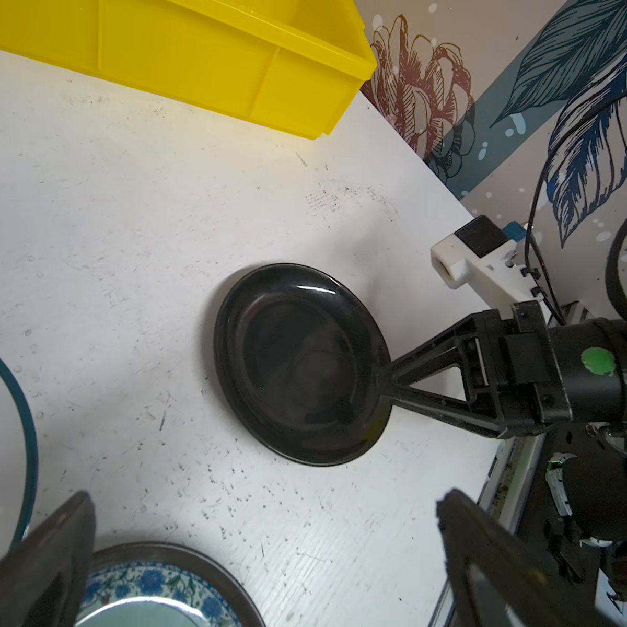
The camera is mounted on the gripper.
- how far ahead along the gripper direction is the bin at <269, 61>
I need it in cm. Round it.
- 33 centimeters
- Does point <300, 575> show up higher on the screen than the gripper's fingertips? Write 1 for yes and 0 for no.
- 0
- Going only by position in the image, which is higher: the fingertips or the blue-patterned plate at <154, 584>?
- the fingertips
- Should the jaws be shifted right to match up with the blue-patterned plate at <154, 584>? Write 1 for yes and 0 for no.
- 0
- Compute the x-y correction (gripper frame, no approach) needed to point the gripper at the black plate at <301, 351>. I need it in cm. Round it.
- right by 3 centimeters, down by 7 centimeters
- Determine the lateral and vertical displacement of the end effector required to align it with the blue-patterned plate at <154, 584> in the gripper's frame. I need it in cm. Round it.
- left by 6 centimeters, down by 11 centimeters
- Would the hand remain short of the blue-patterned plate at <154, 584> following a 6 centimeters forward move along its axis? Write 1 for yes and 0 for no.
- 0
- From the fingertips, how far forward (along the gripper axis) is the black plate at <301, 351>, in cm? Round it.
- 18 centimeters
